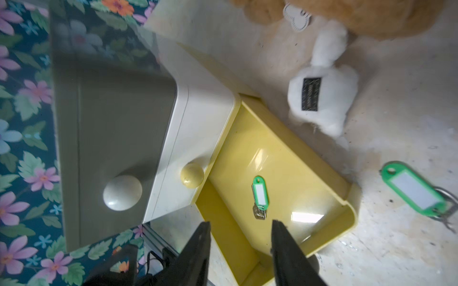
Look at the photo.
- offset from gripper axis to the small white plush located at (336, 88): Right: 9.3 cm and up: 6.0 cm
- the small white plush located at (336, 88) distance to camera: 15.1 cm
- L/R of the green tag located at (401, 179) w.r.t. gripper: Right
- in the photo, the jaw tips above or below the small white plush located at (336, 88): Below
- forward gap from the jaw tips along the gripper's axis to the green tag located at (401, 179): 5.7 cm
